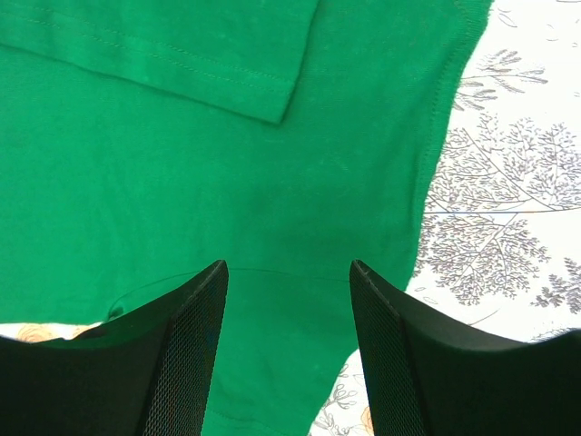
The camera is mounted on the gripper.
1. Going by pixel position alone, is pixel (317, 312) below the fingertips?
yes
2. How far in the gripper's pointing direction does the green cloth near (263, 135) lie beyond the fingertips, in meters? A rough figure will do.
0.08
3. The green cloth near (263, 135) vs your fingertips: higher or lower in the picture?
higher
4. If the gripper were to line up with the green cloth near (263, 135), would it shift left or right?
left
